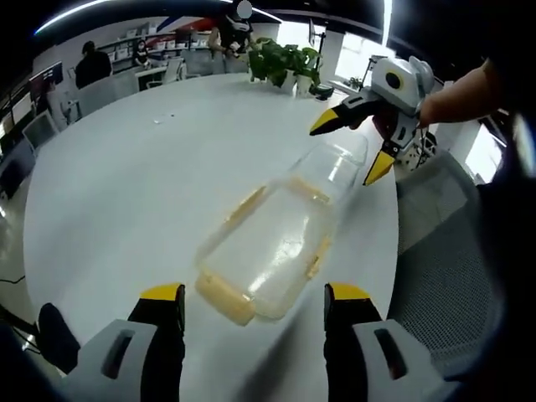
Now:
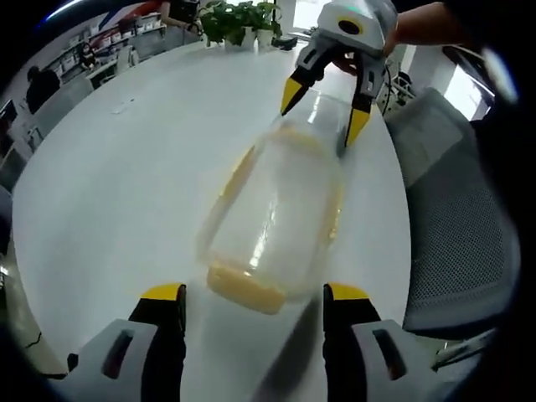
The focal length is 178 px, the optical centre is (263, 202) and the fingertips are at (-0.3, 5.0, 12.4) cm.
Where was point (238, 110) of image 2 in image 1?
[261, 151]
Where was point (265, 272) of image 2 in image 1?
[247, 288]
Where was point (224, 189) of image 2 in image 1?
[230, 216]
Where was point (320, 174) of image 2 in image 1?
[318, 224]
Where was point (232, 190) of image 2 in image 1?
[236, 219]
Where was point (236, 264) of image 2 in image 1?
[223, 276]
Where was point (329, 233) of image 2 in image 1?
[307, 272]
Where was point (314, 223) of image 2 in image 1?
[299, 261]
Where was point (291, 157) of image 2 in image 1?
[296, 205]
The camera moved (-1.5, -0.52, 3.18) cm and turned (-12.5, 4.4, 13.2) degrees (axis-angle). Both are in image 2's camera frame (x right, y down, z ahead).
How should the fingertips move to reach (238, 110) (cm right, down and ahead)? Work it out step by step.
Same point in image 1: (261, 151)
Lens distortion: small
With the camera's turn undone = (261, 151) rotated by (12.5, -4.4, -13.2) degrees = (229, 109)
Parallax in x = 229 - 238 = -9 px, too small to triangulate
Depth by eye ≈ 25.8 cm
Right of the camera ≈ -4.0 cm
Down from the camera ≈ -14.8 cm
Offset = (right, down, depth) - fingertips = (-4.0, -14.8, 25.8) - (-0.3, 5.0, 12.4) = (-3.7, -19.8, 13.4) cm
If I closed now, would that point be between the fingertips? no
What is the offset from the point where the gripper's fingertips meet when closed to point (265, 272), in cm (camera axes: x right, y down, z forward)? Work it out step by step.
Same point in image 1: (247, 288)
Lens distortion: too large to triangulate
Depth by eye ≈ 13.9 cm
Right of the camera ≈ 0.2 cm
Down from the camera ≈ 5.7 cm
Offset = (right, down, depth) - fingertips = (0.2, 5.7, 13.9) - (-0.3, 5.0, 12.4) = (0.5, 0.7, 1.5) cm
If I closed now, would that point be between the fingertips? maybe
